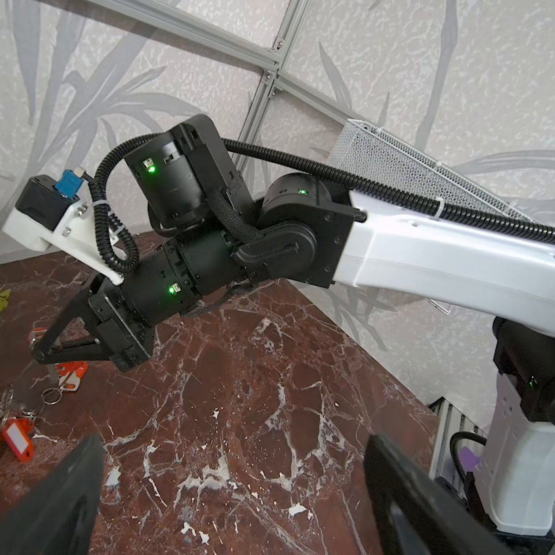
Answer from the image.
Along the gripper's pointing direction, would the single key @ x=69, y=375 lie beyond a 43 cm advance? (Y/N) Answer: N
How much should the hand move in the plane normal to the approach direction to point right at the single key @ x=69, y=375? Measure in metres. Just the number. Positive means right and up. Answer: (-0.224, -0.218)
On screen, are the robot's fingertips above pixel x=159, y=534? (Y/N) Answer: Y
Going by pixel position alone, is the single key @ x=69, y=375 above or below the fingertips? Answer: above
